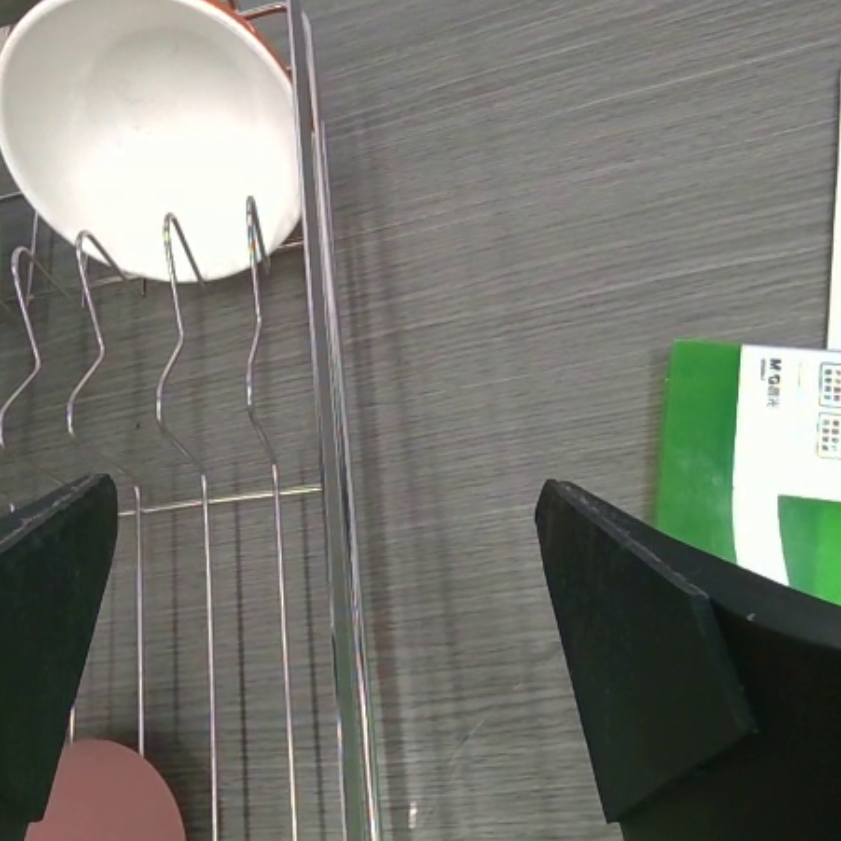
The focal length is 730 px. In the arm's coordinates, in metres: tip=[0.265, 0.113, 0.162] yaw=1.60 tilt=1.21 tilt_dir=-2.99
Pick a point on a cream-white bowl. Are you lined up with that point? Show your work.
Cream-white bowl: pixel (144, 103)
Going straight down, the gripper lands at: (441, 574)
Offset right in the image ≈ -0.086 m
Offset up in the image ≈ 0.161 m
Image right, in the arm's axes = (cos(yaw), sin(yaw)) = (cos(1.60), sin(1.60)) = (-0.029, 1.000)
Image up, in the arm's axes = (-sin(yaw), cos(yaw)) = (-1.000, -0.029)
Move = offset right × image right + offset up × image up = -0.086 × (-0.029, 1.000) + 0.161 × (-1.000, -0.029) = (-0.159, -0.091) m
Target = tip + move = (0.265, 0.113) + (-0.159, -0.091) = (0.106, 0.022) m
Length of the move = √((-0.159)² + (-0.091)²) = 0.183 m
Lined up (within 0.02 m)? 0.183 ≥ 0.02, so no
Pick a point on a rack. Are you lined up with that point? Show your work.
Rack: pixel (336, 495)
Going straight down, the gripper lands at: (441, 574)
Offset right in the image ≈ -0.011 m
Offset up in the image ≈ 0.010 m
Image right, in the arm's axes = (cos(yaw), sin(yaw)) = (cos(1.60), sin(1.60)) = (-0.029, 1.000)
Image up, in the arm's axes = (-sin(yaw), cos(yaw)) = (-1.000, -0.029)
Move = offset right × image right + offset up × image up = -0.011 × (-0.029, 1.000) + 0.010 × (-1.000, -0.029) = (-0.010, -0.011) m
Target = tip + move = (0.265, 0.113) + (-0.010, -0.011) = (0.255, 0.102) m
Length of the move = √((-0.010)² + (-0.011)²) = 0.015 m
Lined up (within 0.02 m)? 0.015 < 0.02, so yes
